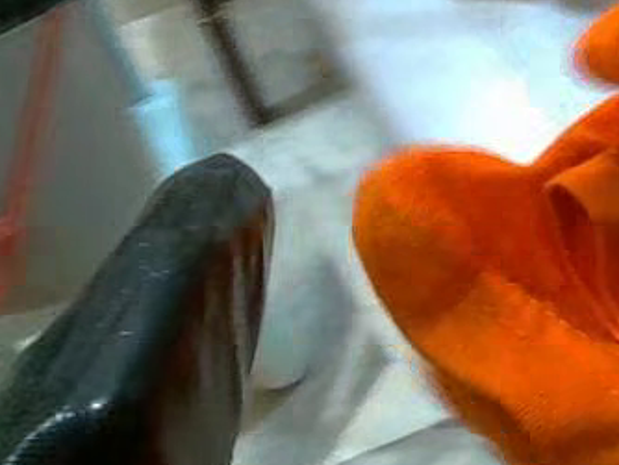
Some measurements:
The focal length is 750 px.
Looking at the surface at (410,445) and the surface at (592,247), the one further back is the surface at (410,445).
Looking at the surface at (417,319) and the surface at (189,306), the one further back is the surface at (417,319).
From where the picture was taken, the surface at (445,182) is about 0.10 metres away.
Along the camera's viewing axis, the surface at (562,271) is 0.10 metres out.
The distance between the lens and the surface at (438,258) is 0.10 metres.
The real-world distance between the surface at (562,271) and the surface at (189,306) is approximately 0.05 metres.
